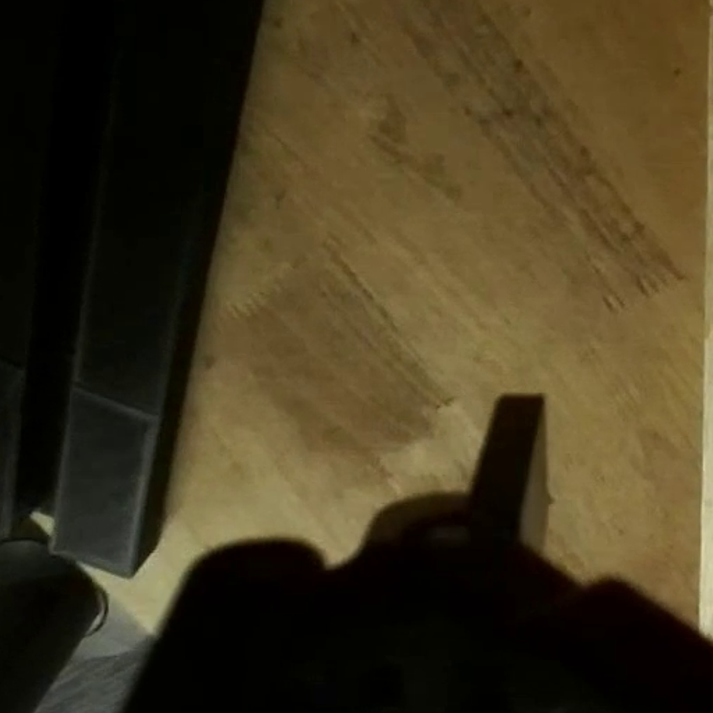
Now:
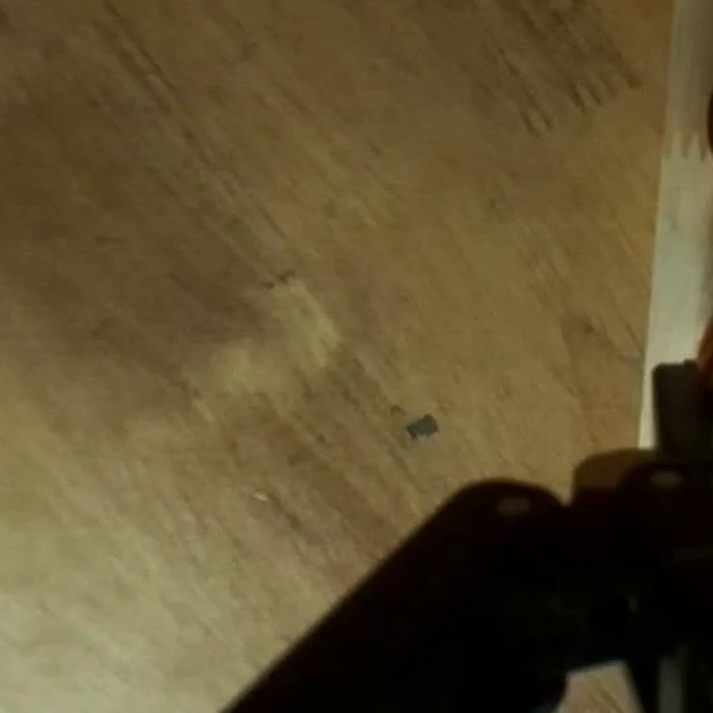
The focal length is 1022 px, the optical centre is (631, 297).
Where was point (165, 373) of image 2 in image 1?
[370, 462]
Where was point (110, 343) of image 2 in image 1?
[334, 442]
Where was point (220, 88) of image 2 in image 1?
[404, 284]
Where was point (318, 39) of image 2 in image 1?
[466, 253]
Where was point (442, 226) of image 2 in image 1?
[552, 369]
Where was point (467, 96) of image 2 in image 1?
[566, 287]
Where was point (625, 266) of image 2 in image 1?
[680, 396]
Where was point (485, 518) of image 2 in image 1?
on the gripper
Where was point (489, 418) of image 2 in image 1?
[589, 495]
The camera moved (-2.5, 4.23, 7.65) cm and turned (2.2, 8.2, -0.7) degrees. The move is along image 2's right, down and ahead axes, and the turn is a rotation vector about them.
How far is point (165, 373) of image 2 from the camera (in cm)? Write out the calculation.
Same point in image 1: (370, 462)
Lens distortion: small
With the camera's turn undone = (370, 462) rotated by (-2.2, -8.2, 0.7) degrees = (202, 507)
Disparity in y = 507 − 373 = 134 px
Pixels from centre = 507 − 297 = 210 px
Depth = (focal length × move down − pixels from centre × move ahead) / disparity = (1022 × 4.23 − 210 × 7.65) / 134 = (4323.06 − 1606.5) / 134 = 2716.56 / 134 = 20.3 cm
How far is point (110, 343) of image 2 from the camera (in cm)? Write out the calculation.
Same point in image 1: (334, 442)
Lens distortion: small
With the camera's turn undone = (334, 442) rotated by (-2.2, -8.2, 0.7) degrees = (163, 487)
Disparity in y = 487 − 343 = 144 px
Pixels from centre = 487 − 297 = 190 px
Depth = (focal length × move down − pixels from centre × move ahead) / disparity = (1022 × 4.23 − 190 × 7.65) / 144 = (4323.06 − 1453.5) / 144 = 2869.56 / 144 = 19.9 cm
